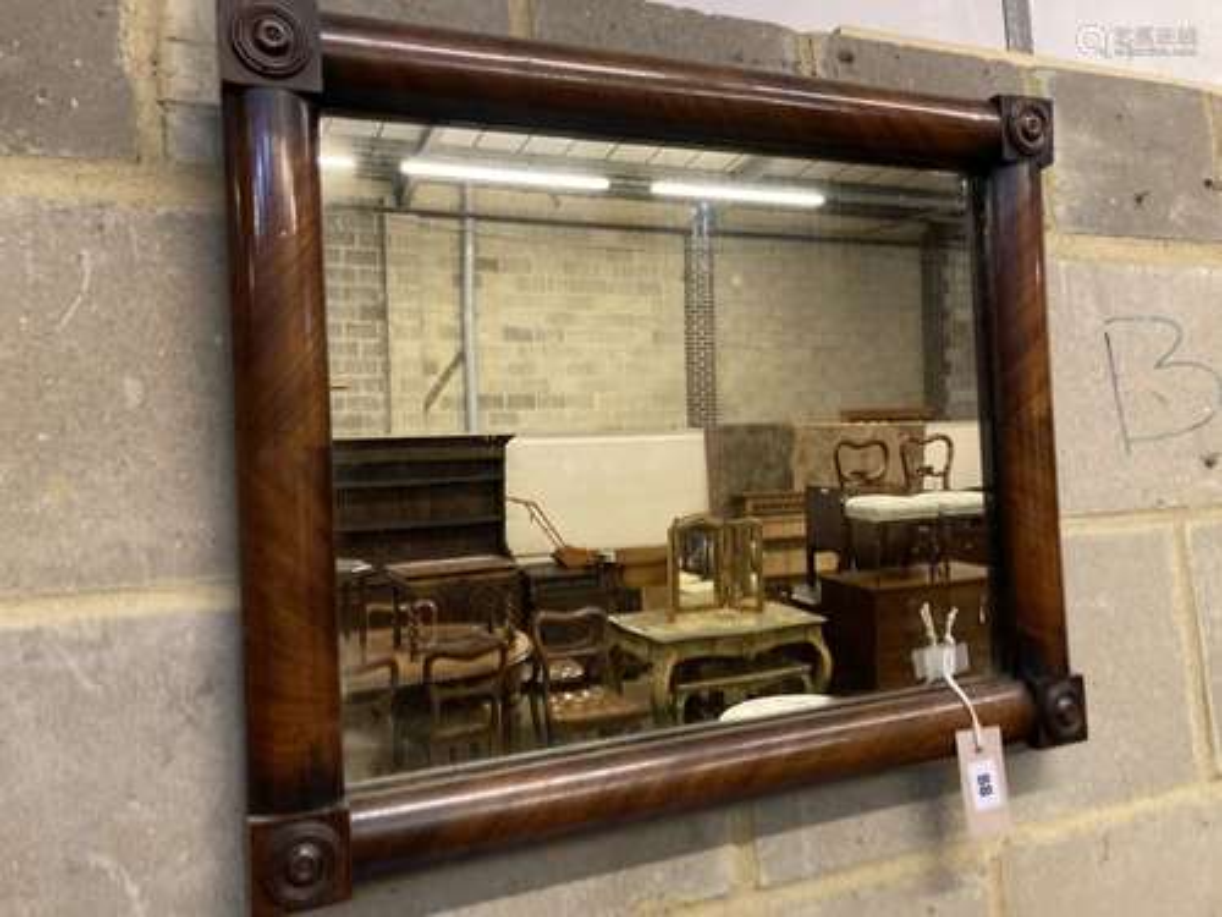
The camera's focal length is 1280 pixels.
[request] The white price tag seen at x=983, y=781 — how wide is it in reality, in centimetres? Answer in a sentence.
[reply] The breadth of the white price tag seen at x=983, y=781 is about 3.3cm.
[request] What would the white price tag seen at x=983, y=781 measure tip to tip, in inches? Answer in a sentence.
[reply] The actual length of the white price tag seen at x=983, y=781 is close to 3.1in.
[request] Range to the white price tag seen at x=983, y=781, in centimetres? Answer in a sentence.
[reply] The distance between the lens and the white price tag seen at x=983, y=781 is 94.3cm.
